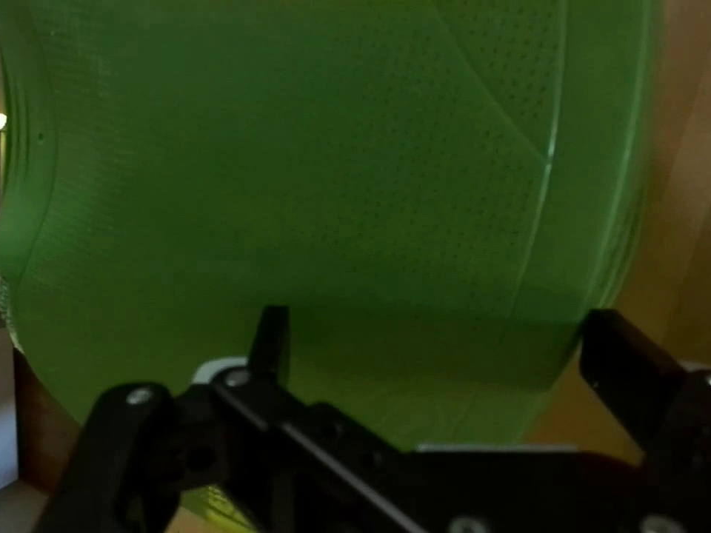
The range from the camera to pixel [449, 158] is 15 cm.
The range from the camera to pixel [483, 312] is 16 cm.
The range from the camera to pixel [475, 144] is 15 cm.
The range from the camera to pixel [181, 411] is 11 cm.
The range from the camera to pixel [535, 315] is 16 cm.
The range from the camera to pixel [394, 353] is 18 cm.
